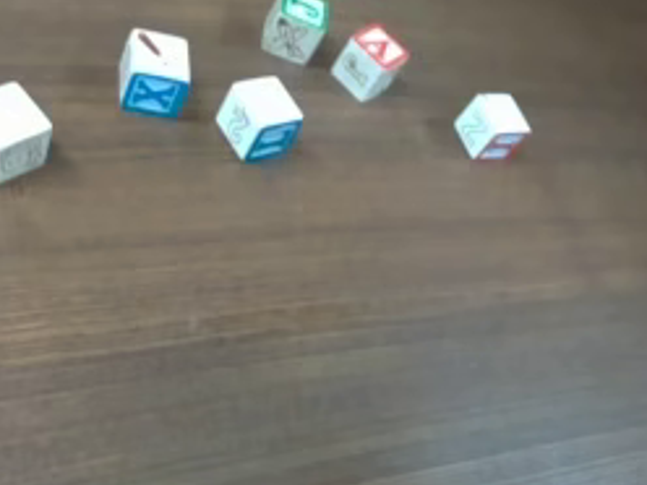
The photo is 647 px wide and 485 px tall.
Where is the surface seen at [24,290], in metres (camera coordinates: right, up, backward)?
(-0.128, -0.021, -0.360)

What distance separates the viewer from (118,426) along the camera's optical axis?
0.345 m

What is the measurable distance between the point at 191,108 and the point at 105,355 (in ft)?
0.519

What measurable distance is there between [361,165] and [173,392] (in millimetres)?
188

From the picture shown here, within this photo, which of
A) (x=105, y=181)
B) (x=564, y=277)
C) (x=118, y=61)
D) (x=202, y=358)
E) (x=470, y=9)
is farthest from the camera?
(x=470, y=9)

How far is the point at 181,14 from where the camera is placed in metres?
0.496

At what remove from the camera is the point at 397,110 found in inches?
20.94

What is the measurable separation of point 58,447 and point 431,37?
1.275 ft

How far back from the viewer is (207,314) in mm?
392

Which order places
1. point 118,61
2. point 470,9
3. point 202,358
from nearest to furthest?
point 202,358, point 118,61, point 470,9

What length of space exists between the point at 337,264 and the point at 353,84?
0.133 m

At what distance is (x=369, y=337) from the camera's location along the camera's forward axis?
42.4 cm

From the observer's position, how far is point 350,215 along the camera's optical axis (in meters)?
0.466

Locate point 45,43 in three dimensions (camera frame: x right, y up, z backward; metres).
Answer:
(-0.146, 0.104, -0.440)

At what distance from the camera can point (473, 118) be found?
20.86 inches

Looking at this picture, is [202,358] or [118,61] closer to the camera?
[202,358]

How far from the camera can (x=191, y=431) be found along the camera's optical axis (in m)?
0.357

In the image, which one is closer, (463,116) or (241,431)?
(241,431)

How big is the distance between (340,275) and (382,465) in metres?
0.102

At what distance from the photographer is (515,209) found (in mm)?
528

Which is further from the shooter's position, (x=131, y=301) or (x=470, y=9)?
(x=470, y=9)

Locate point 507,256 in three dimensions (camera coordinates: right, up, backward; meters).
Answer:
(0.108, -0.008, -0.501)

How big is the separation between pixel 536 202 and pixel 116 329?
0.291 m
